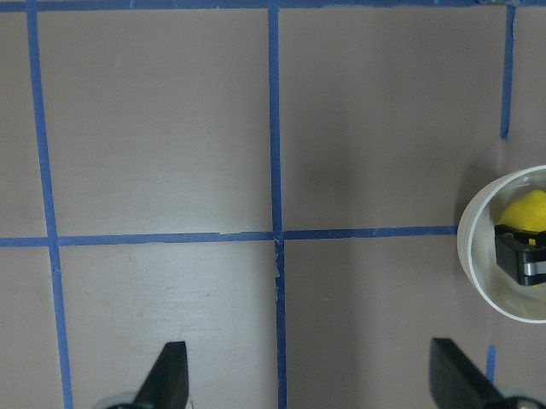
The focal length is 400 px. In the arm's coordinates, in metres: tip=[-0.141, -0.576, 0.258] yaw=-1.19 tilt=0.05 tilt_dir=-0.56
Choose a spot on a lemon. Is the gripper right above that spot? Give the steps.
Lemon: at (524, 213)
Going straight down, the gripper lands at: (278, 239)
Error right in the picture ≈ 0.235 m
Error up in the picture ≈ 0.027 m
Picture right, in the arm's axes = (cos(yaw), sin(yaw)) = (cos(-1.19), sin(-1.19)) = (0.372, -0.928)
Picture up, in the arm's axes = (-sin(yaw), cos(yaw)) = (0.928, 0.372)
Move = error right * picture right + error up * picture up = 0.235 * (0.372, -0.928) + 0.027 * (0.928, 0.372) = (0.112, -0.208) m
Goal = tip + move = (-0.141, -0.576) + (0.112, -0.208) = (-0.029, -0.784) m
Distance to move = sqrt(0.112^2 + (-0.208)^2) = 0.236 m
Lined up (within 0.02 m)? 0.236 >= 0.02, so no
